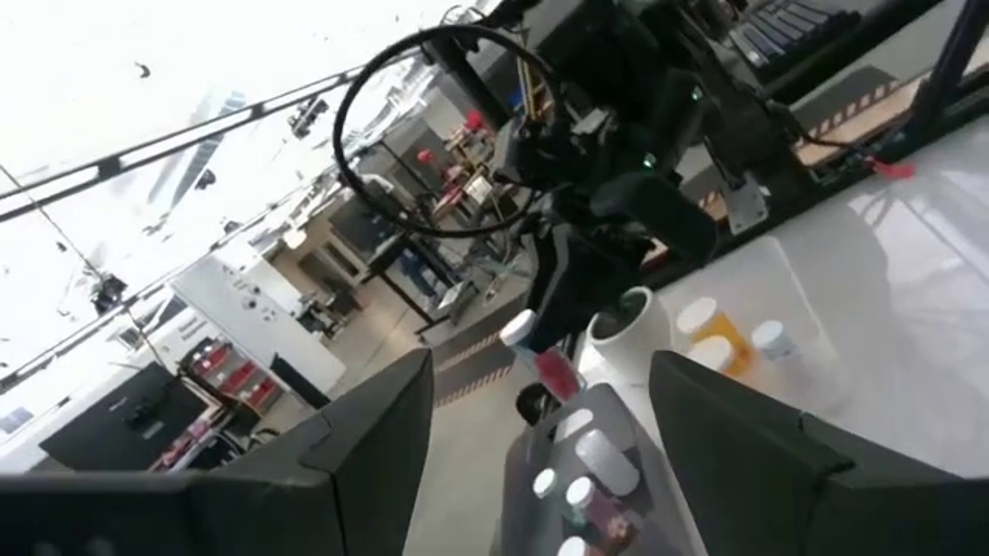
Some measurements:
State the up/down offset of the bottle @ (606, 462) from the gripper's pointing line in the gripper frame. Answer in centimetres. Answer in JSON. Positive means down.
Answer:
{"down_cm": 26.2}
For the bottle @ (606, 462), what's the left/right correction for the gripper in centimetres? Answer in JSON. Use signs: + is right.
Answer:
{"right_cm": 8.9}
The bottle @ (606, 462): still ahead of the fingertips after they advance 10cm in the direction they face? Answer in JSON.
Answer:
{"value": true}
